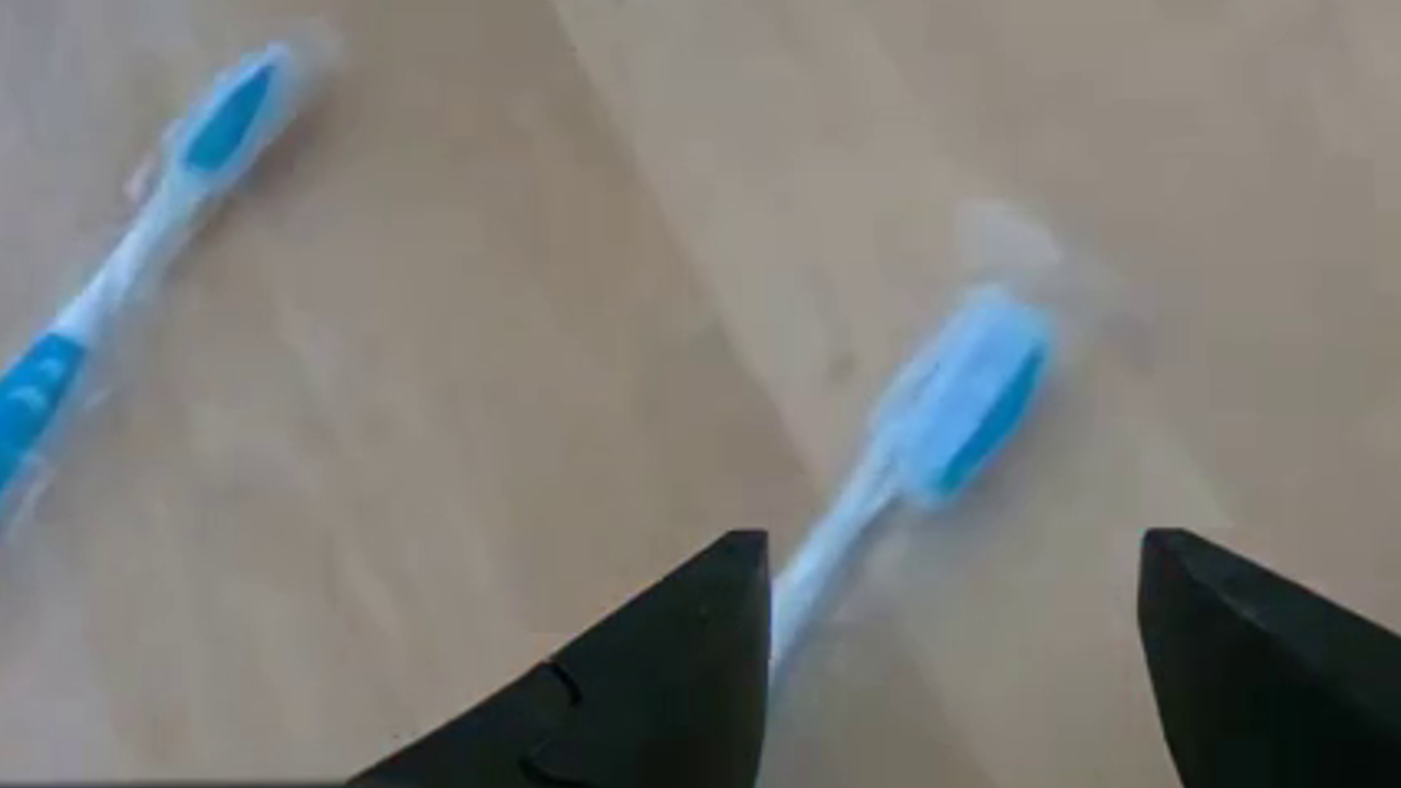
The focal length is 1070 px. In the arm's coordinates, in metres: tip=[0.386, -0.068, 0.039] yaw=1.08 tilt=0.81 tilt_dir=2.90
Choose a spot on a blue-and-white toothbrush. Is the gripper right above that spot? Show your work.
Blue-and-white toothbrush: at (954, 410)
Spot straight below the gripper: (1003, 641)
Error right in the picture ≈ -0.003 m
Error up in the picture ≈ 0.029 m
Picture right, in the arm's axes = (cos(yaw), sin(yaw)) = (cos(1.08), sin(1.08)) = (0.471, 0.882)
Picture up, in the arm's axes = (-sin(yaw), cos(yaw)) = (-0.882, 0.471)
Move = error right * picture right + error up * picture up = -0.003 * (0.471, 0.882) + 0.029 * (-0.882, 0.471) = (-0.027, 0.011) m
Target = tip + move = (0.386, -0.068) + (-0.027, 0.011) = (0.359, -0.057) m
Length of the move = sqrt((-0.027)^2 + 0.011^2) = 0.029 m
Lined up (within 0.02 m)? 0.029 >= 0.02, so no
